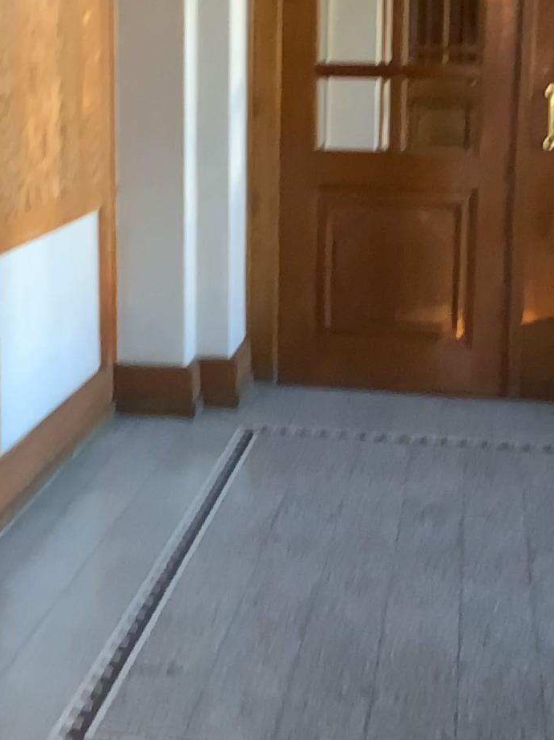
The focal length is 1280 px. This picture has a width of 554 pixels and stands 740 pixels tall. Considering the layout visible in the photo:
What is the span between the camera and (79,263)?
4.84 meters

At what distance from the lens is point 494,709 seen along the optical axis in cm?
313

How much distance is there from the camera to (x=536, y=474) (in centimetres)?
466

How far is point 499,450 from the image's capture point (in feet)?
16.1

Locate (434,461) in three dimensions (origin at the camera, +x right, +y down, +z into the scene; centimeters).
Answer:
(58, 33, 478)

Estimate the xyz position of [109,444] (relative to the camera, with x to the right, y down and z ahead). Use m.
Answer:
(-0.65, 0.28, 5.00)

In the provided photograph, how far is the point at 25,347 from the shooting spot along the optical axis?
14.2 feet

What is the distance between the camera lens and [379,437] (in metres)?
5.06

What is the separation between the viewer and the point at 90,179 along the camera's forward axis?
4878 millimetres

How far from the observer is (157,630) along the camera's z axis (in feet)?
11.4

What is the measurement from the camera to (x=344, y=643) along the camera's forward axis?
3443mm

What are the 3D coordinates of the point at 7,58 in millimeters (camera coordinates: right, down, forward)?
(-838, -959, 3884)
